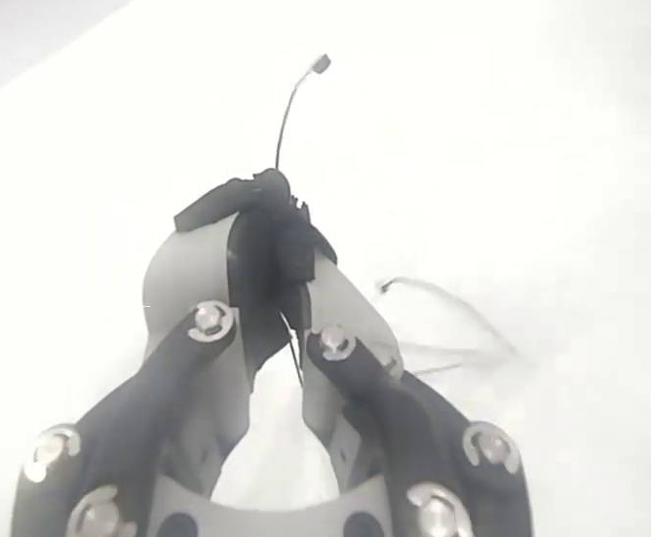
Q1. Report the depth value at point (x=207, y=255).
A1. 10.6 cm, roughly.

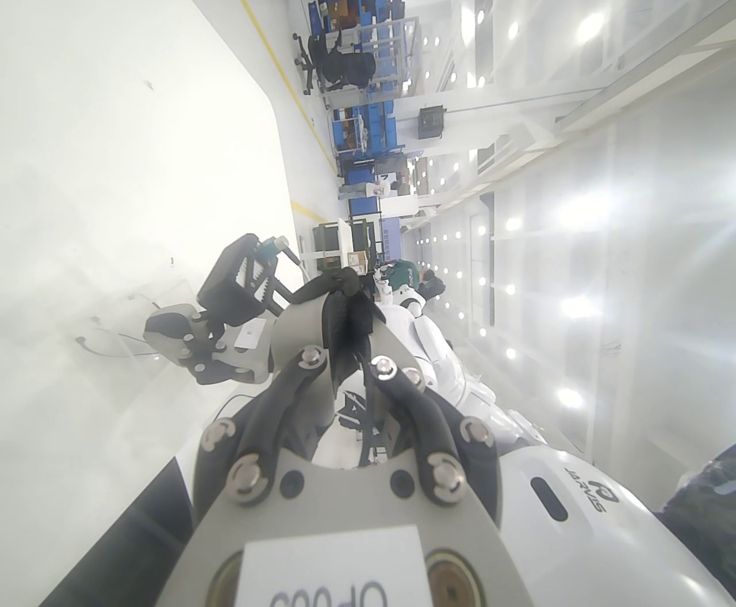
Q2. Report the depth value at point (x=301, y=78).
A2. 360.5 cm, roughly.

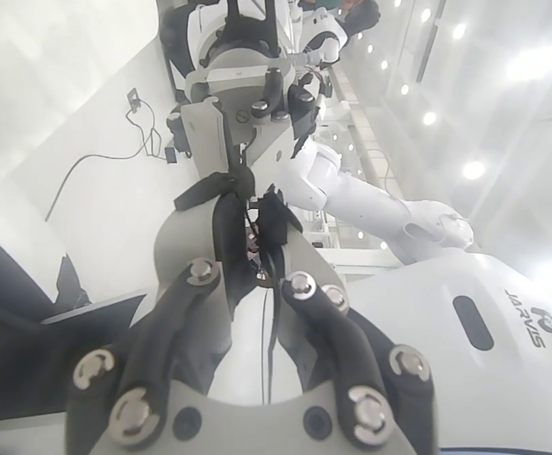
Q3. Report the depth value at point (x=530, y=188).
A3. 397.5 cm, roughly.

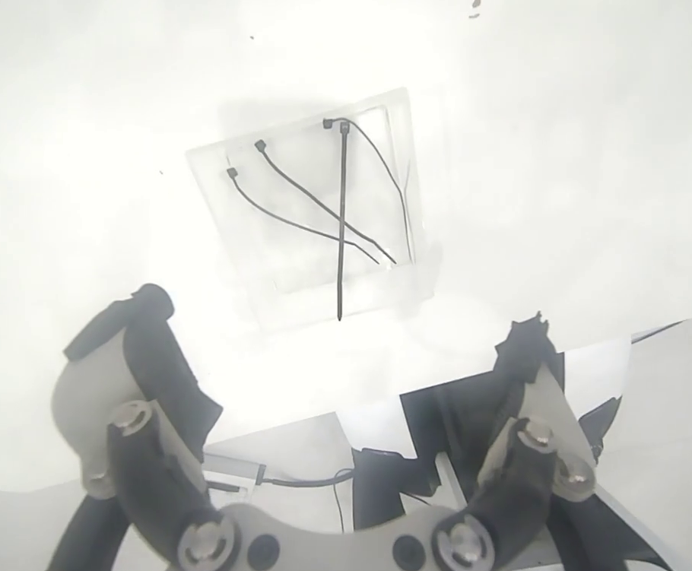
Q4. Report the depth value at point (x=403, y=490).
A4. 79.8 cm, roughly.

